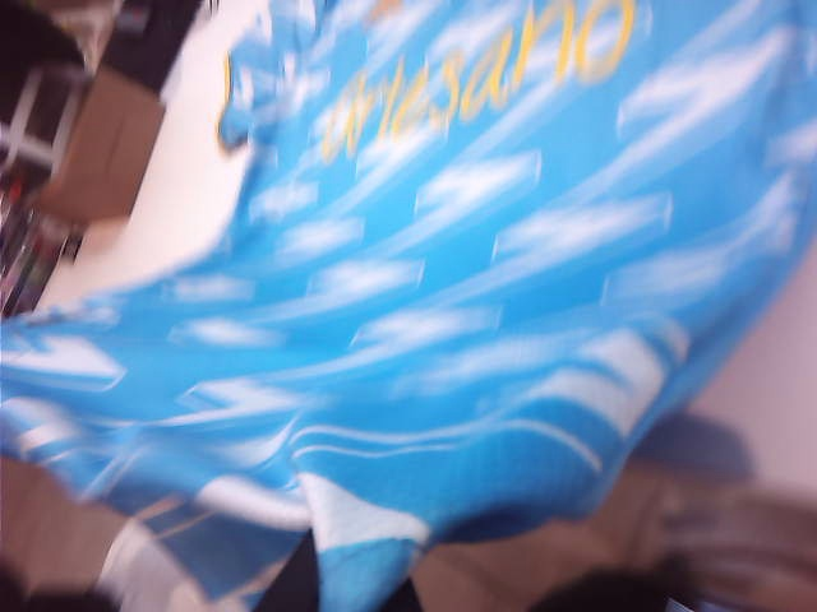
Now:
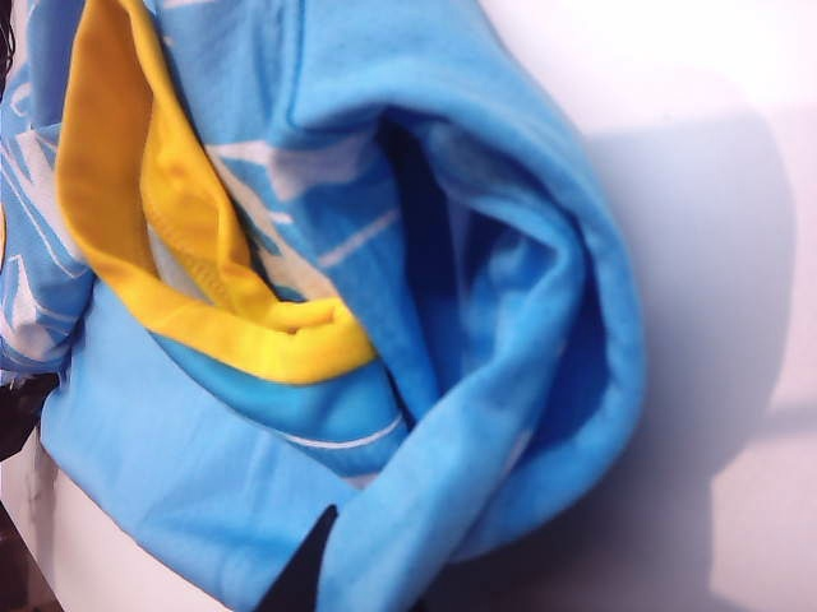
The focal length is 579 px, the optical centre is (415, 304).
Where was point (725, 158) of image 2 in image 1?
out of view
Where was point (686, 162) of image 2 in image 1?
out of view
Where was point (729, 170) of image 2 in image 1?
out of view
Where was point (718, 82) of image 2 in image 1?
out of view
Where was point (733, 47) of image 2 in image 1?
out of view
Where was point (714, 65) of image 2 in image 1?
out of view
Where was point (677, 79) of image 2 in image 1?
out of view
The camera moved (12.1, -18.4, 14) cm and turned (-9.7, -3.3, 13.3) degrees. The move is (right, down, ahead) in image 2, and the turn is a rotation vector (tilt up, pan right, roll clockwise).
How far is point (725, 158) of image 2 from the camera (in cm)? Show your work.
In image 1: out of view, so can't triangulate
Depth ≈ 7.6 cm
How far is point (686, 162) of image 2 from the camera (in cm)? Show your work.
In image 1: out of view, so can't triangulate
Depth ≈ 7.9 cm
